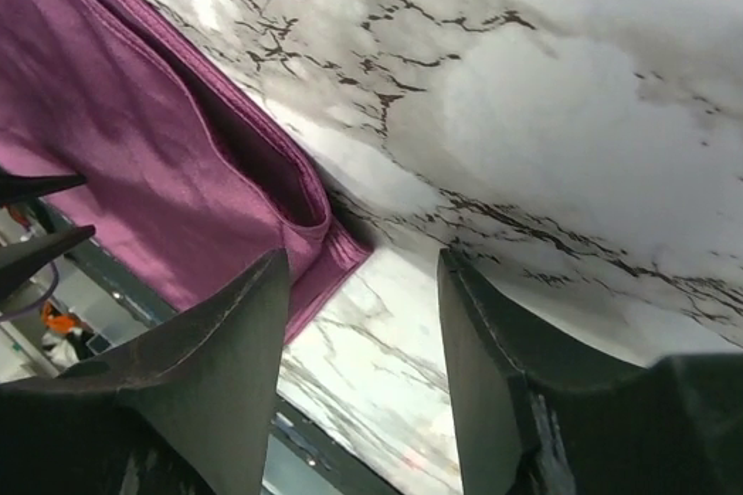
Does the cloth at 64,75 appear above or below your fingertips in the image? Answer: above
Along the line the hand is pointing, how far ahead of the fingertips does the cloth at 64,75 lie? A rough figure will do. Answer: about 0.10 m
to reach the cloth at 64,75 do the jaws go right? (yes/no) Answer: no
